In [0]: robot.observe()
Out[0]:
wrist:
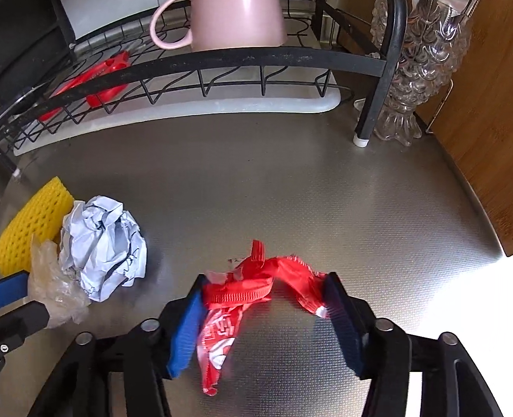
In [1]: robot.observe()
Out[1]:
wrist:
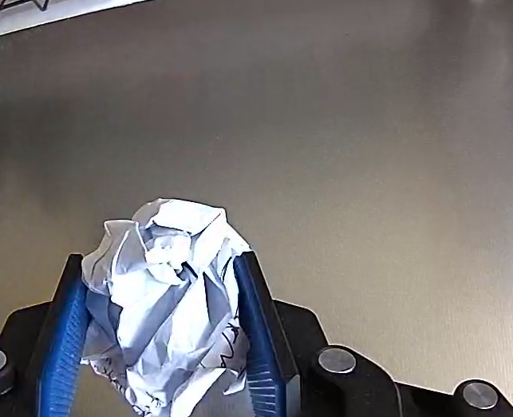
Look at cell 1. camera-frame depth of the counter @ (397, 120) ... 22.9cm
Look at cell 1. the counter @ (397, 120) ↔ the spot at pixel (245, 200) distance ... 8.3cm
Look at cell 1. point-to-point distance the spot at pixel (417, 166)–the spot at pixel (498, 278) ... 6.3cm
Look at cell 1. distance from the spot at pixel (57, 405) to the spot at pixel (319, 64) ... 21.5cm
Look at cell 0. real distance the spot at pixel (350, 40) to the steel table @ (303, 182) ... 24.8cm
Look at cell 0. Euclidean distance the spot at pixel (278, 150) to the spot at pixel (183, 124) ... 8.7cm
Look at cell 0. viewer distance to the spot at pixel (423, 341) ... 5.9cm
